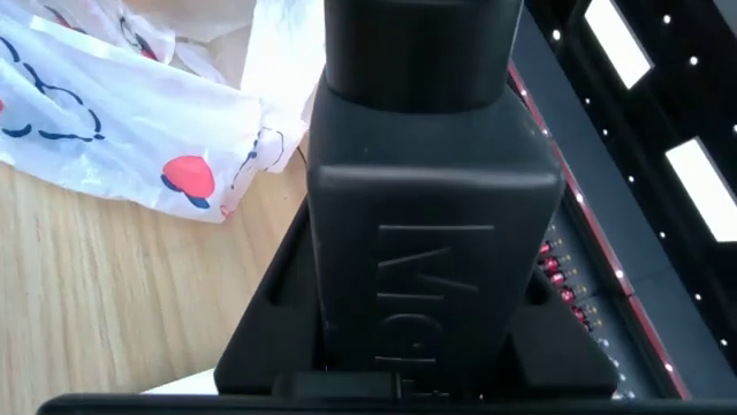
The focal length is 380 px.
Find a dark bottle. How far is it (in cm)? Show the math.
Location: (435, 183)
Edges: (309, 194), (561, 194)
Apparent size = 561 - 309 = 252 px
Actual size ≈ 3.3 cm
Distance = focal length * actual size / apparent size = 380 * 3.3 / 252 = 5.0 cm
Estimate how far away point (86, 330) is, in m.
0.152
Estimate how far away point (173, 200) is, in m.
0.195
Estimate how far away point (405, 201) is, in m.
0.049
